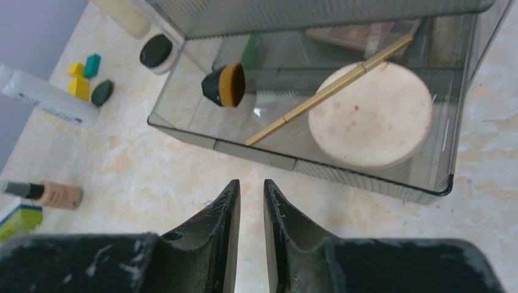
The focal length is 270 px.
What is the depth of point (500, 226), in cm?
19.8
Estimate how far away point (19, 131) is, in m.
0.620
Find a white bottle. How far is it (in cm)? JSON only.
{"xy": [22, 86], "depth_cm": 37.4}
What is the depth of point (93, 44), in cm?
58.1
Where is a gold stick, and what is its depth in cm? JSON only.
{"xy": [368, 65], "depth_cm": 21.0}
